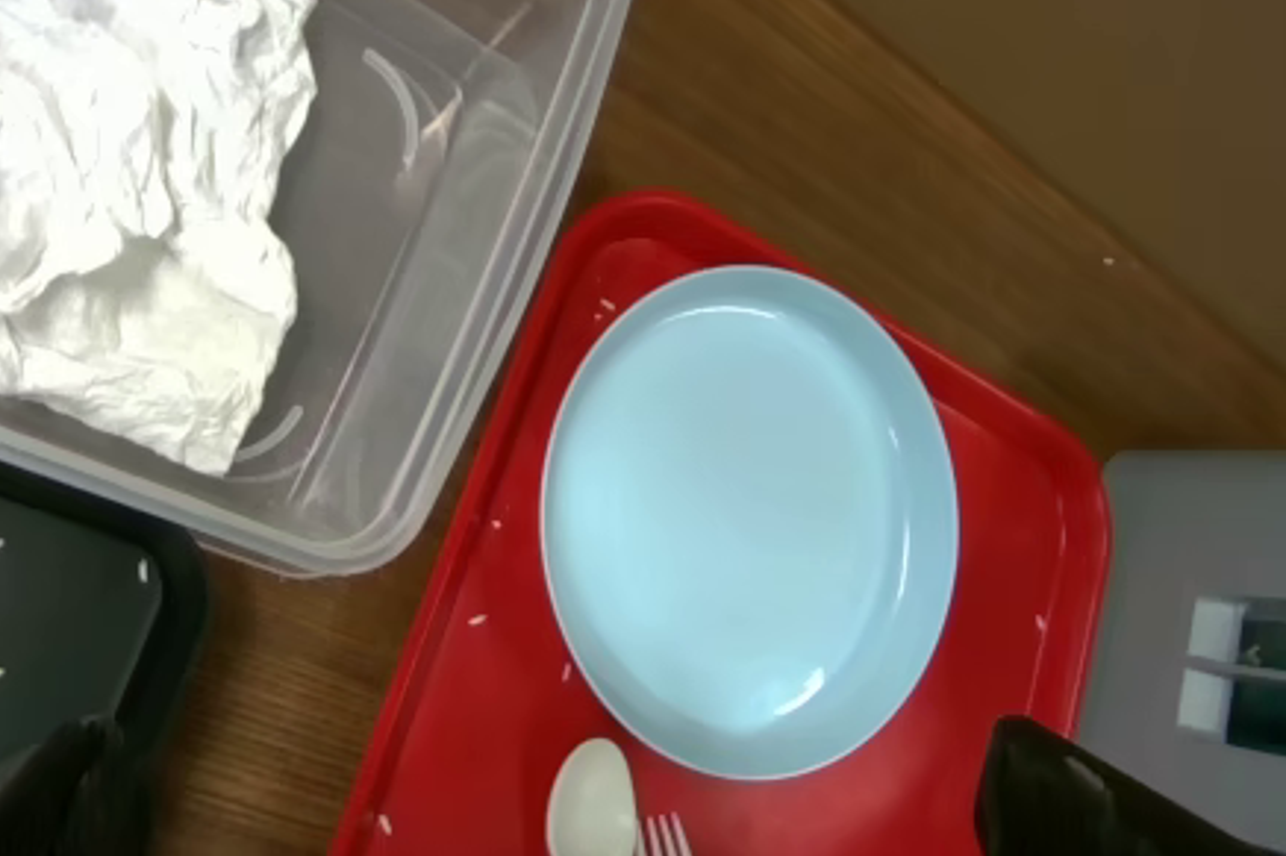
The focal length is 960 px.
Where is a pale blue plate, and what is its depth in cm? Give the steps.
Location: (748, 475)
Opposite edges: (750, 269), (750, 778)
Size in the image = 778 - 269 = 509 px
Physical size ≈ 18.6 cm
Distance from the camera = focal length · physical size / size in the image = 960 · 18.6 / 509 = 35.1 cm
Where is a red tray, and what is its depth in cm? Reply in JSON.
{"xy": [840, 854], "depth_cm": 36.9}
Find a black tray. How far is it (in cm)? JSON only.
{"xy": [42, 607], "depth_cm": 26.3}
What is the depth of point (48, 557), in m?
0.264
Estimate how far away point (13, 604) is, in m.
0.260
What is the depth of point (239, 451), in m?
0.284
